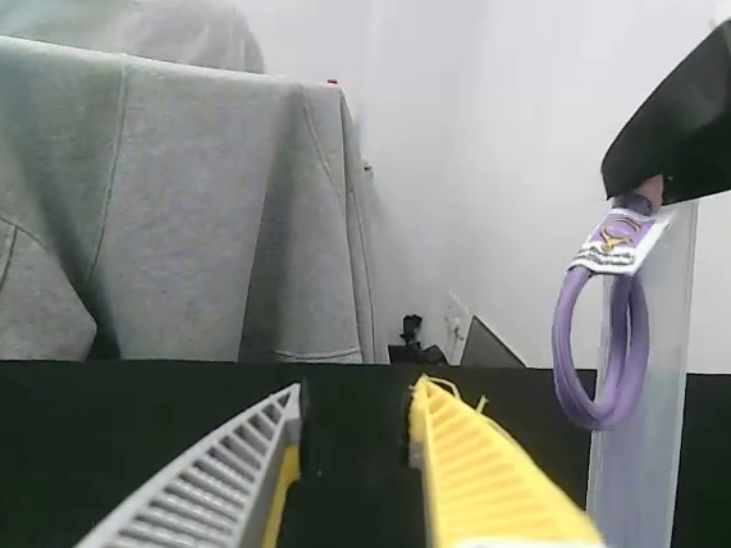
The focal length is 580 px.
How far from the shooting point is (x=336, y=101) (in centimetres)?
64.1

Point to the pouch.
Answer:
(645, 406)

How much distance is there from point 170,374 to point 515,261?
112.2 centimetres

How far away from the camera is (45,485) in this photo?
32.7 cm

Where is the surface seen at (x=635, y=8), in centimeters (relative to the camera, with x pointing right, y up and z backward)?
(48.7, 48.0, -106.1)

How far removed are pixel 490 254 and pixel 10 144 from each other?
1.23 metres

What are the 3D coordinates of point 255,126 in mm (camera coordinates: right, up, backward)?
(-115, 155, -603)

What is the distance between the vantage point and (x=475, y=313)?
1.63 m

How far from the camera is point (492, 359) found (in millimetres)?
1529

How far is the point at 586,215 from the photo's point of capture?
1.18 metres

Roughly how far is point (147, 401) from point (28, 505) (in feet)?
0.35

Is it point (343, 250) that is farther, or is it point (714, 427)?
point (343, 250)

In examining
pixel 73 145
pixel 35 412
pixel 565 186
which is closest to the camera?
pixel 35 412

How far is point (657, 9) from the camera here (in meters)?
1.01

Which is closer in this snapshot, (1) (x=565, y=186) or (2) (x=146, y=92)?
(2) (x=146, y=92)

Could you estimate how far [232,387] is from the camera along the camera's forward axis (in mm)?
439

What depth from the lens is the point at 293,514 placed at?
1.106ft

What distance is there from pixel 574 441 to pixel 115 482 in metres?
0.32
